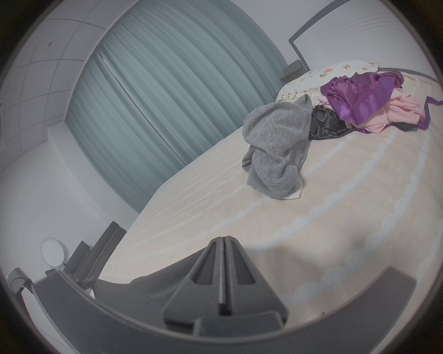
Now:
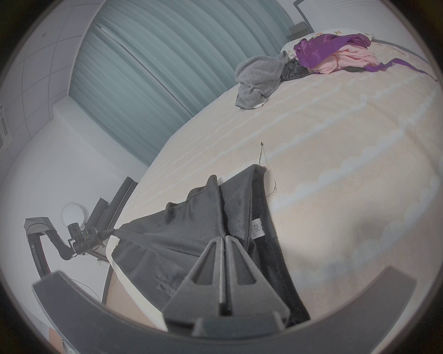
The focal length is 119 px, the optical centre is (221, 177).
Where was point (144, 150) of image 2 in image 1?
[133, 194]
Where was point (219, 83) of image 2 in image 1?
[214, 130]
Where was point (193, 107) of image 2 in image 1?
[186, 156]
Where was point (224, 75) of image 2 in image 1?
[219, 122]
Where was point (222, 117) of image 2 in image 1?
[224, 194]
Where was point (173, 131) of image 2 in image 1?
[164, 179]
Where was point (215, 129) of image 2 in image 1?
[215, 221]
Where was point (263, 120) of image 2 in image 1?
[318, 252]
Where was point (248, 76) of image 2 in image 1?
[272, 138]
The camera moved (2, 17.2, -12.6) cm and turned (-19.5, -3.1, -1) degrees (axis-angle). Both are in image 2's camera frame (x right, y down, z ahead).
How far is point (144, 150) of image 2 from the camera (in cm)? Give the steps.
Match in image 1: (133, 194)
Lens distortion: too large to triangulate
Estimated depth ≈ 206.8 cm
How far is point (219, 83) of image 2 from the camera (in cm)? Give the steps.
Match in image 1: (214, 130)
Lens distortion: too large to triangulate
Estimated depth ≈ 117.4 cm
